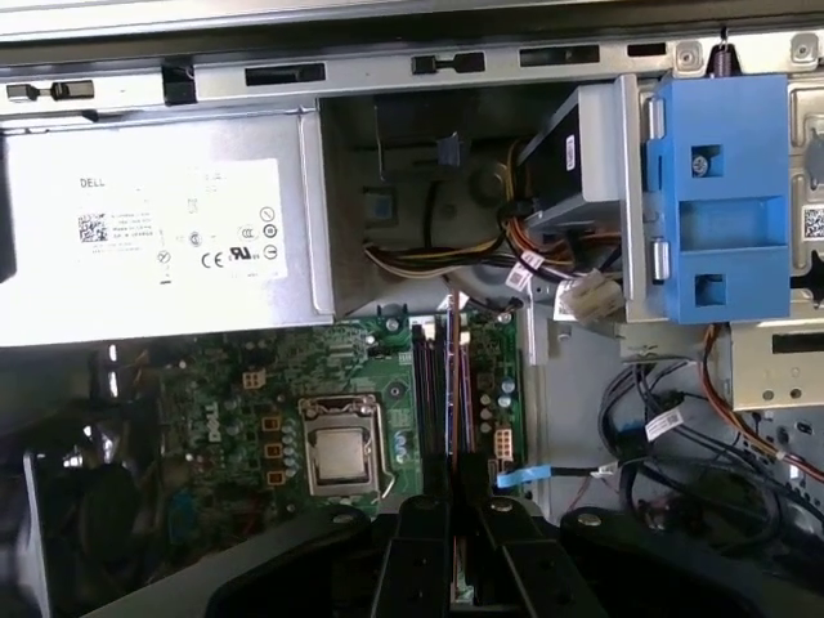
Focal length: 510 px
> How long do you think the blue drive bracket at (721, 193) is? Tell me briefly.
around 8.1 cm
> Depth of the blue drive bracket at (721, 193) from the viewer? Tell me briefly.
About 16.9 cm.
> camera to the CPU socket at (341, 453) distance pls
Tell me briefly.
Looks like 33.1 cm.
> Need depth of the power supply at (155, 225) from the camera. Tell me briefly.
Its depth is about 18.3 cm.
